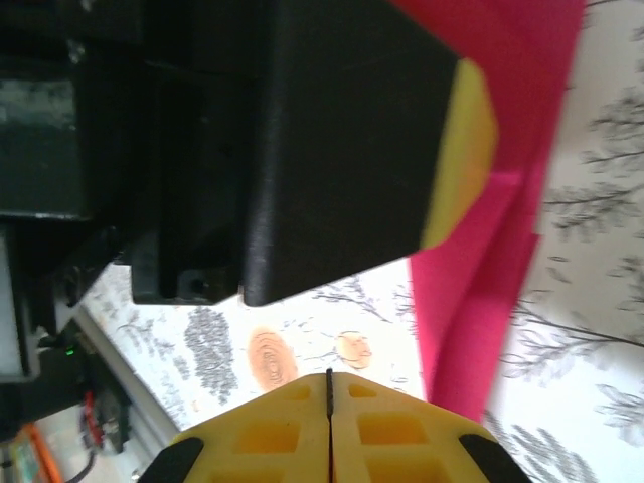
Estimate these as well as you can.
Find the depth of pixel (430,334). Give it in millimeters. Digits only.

131

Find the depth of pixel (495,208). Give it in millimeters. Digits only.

111

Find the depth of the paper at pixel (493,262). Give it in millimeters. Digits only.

114

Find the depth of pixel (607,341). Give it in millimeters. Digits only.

100

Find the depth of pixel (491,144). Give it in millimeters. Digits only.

94

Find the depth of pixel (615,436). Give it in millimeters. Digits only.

102

